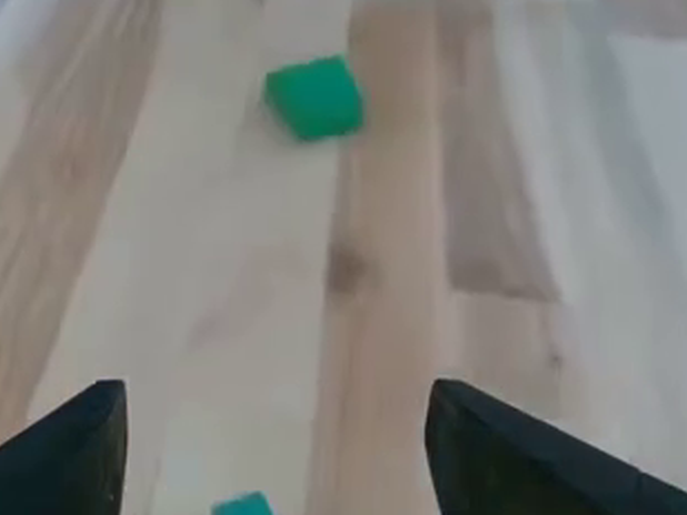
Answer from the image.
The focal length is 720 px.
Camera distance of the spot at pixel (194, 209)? Maybe 275 mm.
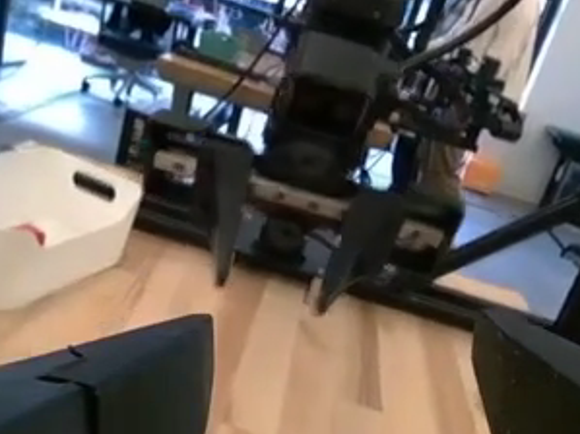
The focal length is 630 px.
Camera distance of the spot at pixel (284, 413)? Maybe 507 mm.
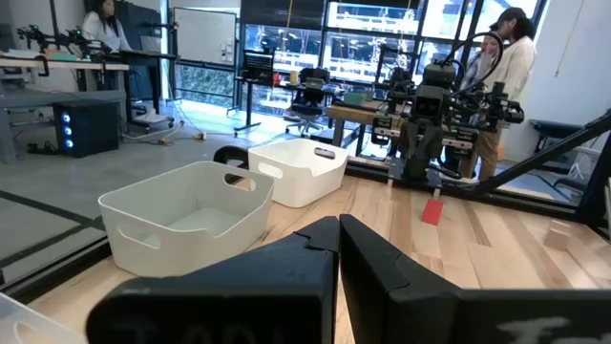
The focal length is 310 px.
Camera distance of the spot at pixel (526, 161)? Maybe 662 mm.
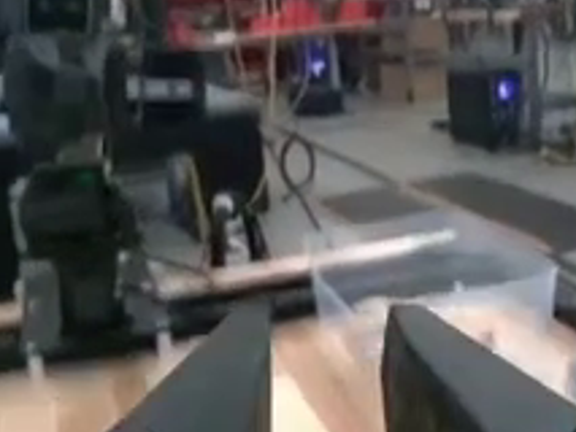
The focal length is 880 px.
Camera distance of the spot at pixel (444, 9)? Maybe 5772 mm.
